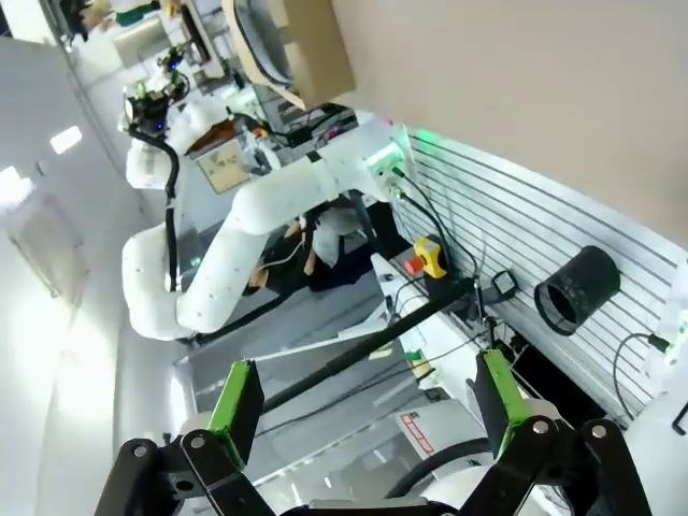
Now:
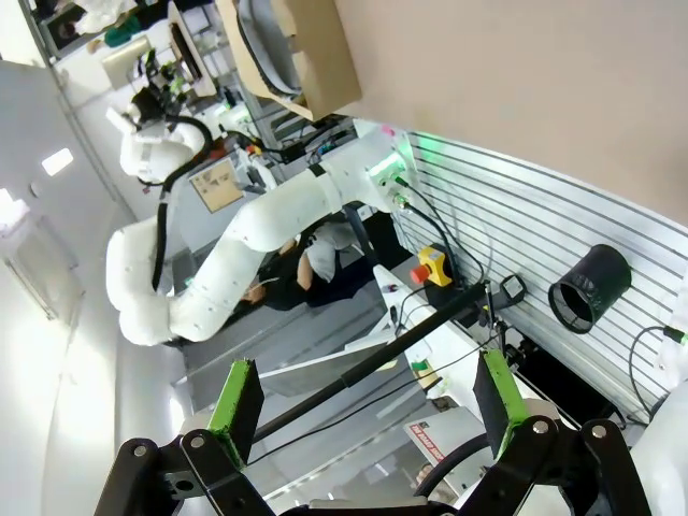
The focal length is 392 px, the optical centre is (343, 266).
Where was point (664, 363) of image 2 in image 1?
[651, 371]
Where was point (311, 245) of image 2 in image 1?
[315, 230]
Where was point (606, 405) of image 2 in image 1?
[594, 407]
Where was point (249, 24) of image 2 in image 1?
[246, 12]
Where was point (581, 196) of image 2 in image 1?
[572, 195]
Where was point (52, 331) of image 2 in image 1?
[55, 309]
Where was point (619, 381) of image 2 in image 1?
[607, 384]
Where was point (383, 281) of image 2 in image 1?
[380, 269]
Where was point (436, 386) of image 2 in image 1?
[429, 377]
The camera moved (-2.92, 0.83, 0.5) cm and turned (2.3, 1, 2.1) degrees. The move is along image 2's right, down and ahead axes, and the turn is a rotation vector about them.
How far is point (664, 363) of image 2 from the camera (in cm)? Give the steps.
Same point in image 1: (651, 371)
Lens distortion: too large to triangulate
Depth by eye ≈ 38.4 cm
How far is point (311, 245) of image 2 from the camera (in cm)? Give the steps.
Same point in image 1: (315, 230)
Lens distortion: small
Without the rotation = (315, 230) rotated by (-2.3, -1, -2.1) degrees = (307, 247)
Disparity in x = 307 − 311 = -4 px, too small to triangulate
Depth by eye ≈ 286.3 cm
